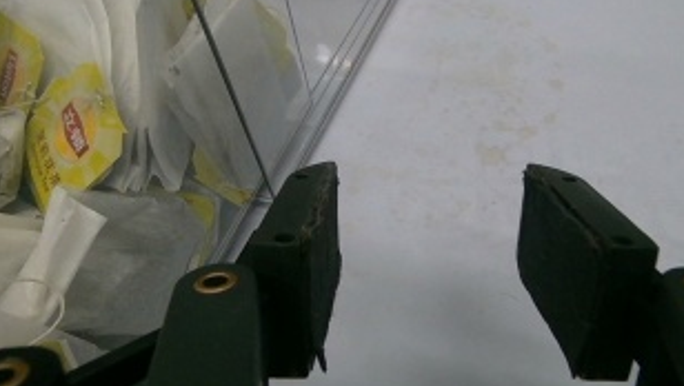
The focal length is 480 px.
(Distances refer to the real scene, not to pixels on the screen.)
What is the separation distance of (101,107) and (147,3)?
26 mm

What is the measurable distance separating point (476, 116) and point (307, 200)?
0.125m

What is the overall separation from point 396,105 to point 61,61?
11.7 cm

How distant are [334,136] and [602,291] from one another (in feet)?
0.450

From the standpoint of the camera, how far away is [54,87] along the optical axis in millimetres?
130

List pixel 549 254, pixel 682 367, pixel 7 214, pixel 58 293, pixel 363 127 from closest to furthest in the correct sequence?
1. pixel 682 367
2. pixel 549 254
3. pixel 58 293
4. pixel 7 214
5. pixel 363 127

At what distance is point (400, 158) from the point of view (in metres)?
0.180

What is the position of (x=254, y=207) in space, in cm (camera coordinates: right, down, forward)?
(-3.0, 0.5, 17.3)

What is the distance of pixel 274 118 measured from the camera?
168mm

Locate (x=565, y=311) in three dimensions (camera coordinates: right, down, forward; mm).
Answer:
(38, 20, 78)

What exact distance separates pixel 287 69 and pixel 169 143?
56 millimetres

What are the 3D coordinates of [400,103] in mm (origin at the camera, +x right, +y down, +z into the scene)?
(25, -37, 199)

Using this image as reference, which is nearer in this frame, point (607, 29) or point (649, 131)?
point (649, 131)

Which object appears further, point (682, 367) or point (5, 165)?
point (5, 165)

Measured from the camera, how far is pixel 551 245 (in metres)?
0.082

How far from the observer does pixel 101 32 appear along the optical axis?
126 millimetres

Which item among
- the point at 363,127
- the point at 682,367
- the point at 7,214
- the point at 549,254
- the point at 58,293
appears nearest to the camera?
the point at 682,367

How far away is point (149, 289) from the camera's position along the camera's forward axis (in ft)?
0.423

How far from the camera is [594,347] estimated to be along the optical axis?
7.1 cm

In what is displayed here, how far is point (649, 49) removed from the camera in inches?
7.80

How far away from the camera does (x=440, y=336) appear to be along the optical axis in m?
0.135

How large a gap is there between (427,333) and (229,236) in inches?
2.79

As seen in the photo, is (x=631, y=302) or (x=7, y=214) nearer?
(x=631, y=302)
